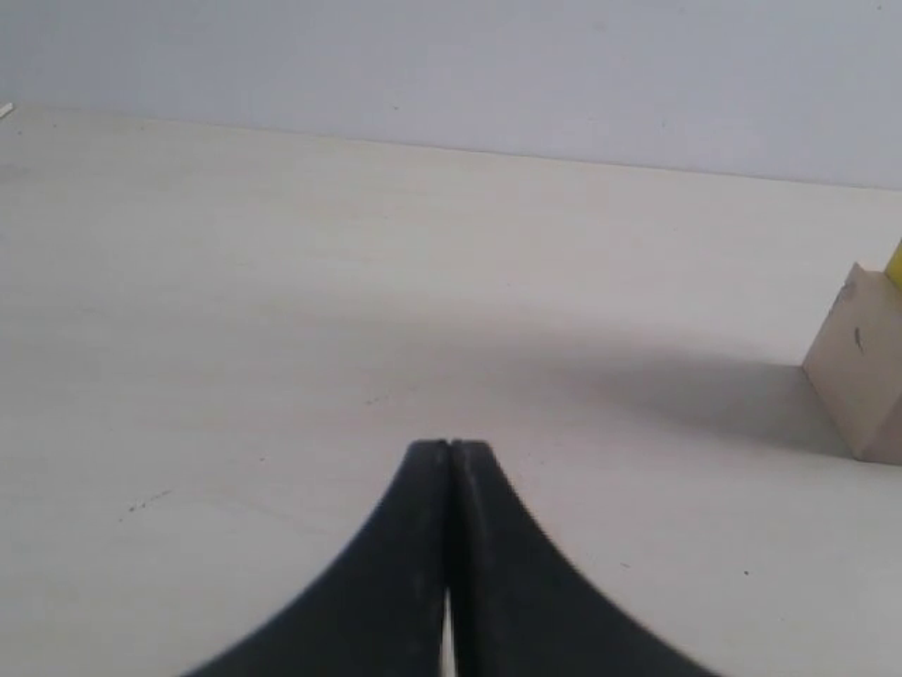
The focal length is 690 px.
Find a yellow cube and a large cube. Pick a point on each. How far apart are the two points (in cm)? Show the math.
Yellow cube: pixel (894, 264), depth ≈ 38.4 cm
Large cube: pixel (860, 370), depth ≈ 38.7 cm
Gap across the image ≈ 6.0 cm
Depth gap = 38.7 - 38.4 = 0.3 cm
Distance = √(gap across the image² + depth gap²) = √(6.0² + 0.3²) = 6.0 cm
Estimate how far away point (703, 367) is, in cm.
43.5
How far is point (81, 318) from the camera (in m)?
0.415
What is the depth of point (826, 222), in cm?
62.1
